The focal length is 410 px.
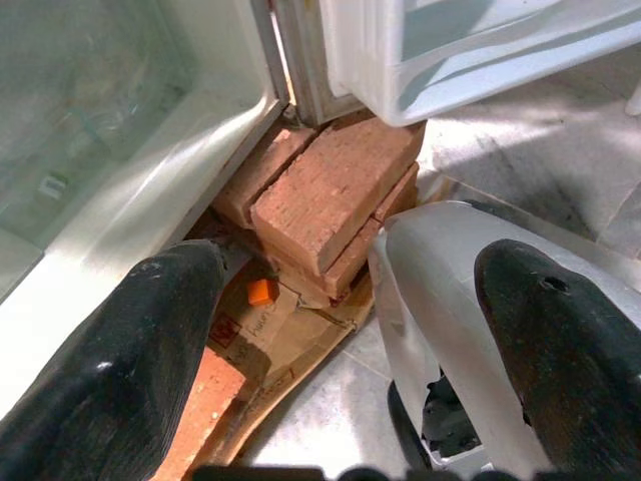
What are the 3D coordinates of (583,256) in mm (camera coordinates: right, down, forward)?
(382, 23, 596)

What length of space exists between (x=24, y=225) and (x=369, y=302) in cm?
37.1

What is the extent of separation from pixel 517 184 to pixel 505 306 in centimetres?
63.4

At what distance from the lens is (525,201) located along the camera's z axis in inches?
25.16

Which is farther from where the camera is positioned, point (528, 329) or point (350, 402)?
point (350, 402)

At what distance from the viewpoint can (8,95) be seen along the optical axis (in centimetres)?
30.0

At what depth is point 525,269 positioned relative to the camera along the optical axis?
3.25 inches

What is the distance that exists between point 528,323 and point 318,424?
50.8 cm

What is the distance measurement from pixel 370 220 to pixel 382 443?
0.283 metres

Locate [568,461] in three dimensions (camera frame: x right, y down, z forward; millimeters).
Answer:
(42, 38, 70)

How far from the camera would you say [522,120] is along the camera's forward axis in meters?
0.701

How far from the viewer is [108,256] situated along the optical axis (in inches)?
14.57

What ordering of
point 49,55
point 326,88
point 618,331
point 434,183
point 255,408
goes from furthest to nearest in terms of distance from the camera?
point 434,183 → point 255,408 → point 326,88 → point 49,55 → point 618,331

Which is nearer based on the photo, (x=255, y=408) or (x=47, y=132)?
(x=47, y=132)

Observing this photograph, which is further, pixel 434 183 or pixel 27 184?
pixel 434 183

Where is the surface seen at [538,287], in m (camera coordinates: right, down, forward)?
(0.040, 0.009, 0.077)

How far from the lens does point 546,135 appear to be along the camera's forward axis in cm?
68.5

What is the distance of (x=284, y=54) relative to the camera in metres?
0.365

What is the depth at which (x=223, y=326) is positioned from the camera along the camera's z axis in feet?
1.930

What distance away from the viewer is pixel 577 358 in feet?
0.213

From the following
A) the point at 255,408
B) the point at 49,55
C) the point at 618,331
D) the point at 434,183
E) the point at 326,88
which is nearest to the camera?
the point at 618,331

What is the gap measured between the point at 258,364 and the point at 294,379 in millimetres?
111

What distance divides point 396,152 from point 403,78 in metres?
0.162
